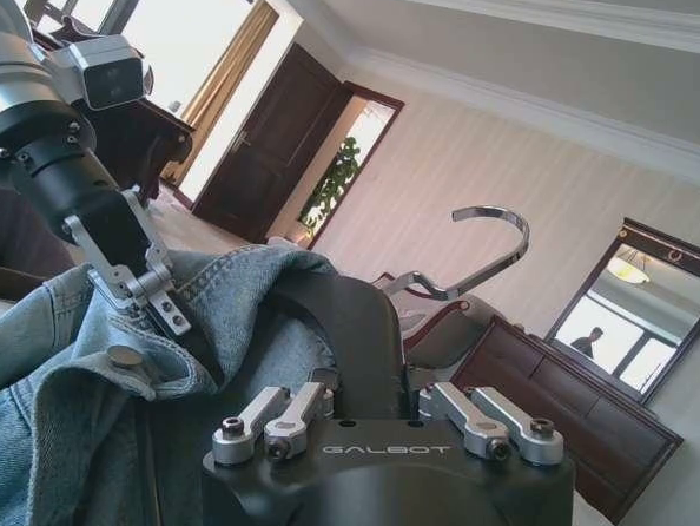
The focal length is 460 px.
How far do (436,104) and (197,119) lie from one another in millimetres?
2276

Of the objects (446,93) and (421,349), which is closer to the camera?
(421,349)

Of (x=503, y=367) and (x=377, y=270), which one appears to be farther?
(x=377, y=270)

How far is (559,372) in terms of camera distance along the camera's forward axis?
2.68 metres

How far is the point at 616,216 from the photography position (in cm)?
320.6

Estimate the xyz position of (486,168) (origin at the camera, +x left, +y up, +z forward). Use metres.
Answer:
(-1.141, 0.796, 3.880)

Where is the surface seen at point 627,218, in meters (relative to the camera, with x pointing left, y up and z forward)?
(-1.865, 0.297, 3.086)

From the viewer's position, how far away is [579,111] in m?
3.49

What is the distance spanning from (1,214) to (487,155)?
369.0 cm

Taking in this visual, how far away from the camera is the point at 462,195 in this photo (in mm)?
3937

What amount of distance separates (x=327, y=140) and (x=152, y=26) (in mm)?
2059

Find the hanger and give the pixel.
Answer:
(354,342)

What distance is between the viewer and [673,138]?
3084 mm

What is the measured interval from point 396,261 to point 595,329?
66.59 inches

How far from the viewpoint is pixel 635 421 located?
2.41 m

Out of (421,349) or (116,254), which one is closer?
(116,254)

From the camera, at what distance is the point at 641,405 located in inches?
108.95

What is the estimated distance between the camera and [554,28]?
2.77m
